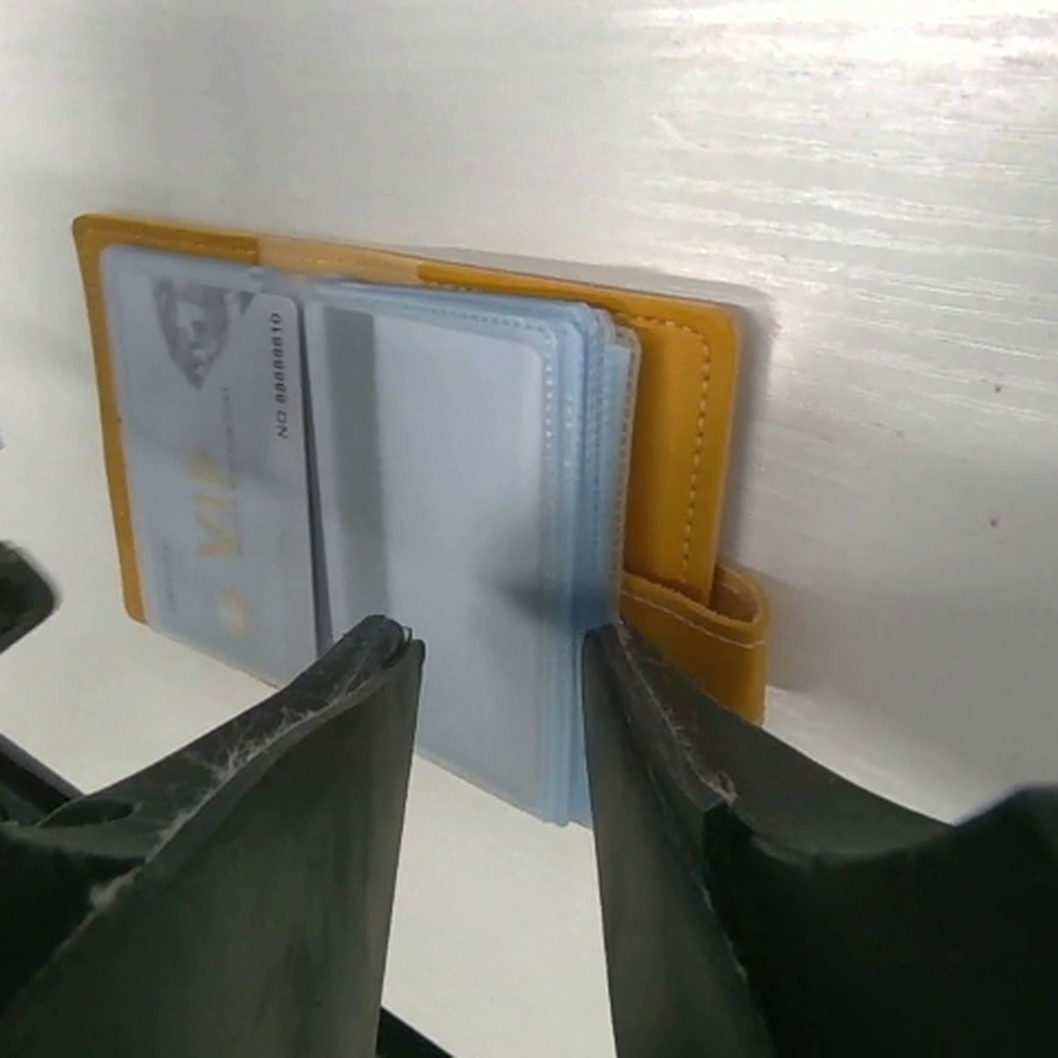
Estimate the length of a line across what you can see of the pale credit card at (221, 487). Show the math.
Real size ≈ 9.3 cm
Endpoints: (197, 258), (240, 666)
Size in pixels = √((240 − 197)² + (666 − 258)²) = 410 px
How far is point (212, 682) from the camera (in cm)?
25.5
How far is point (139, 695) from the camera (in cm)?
28.1
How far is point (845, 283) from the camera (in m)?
0.131
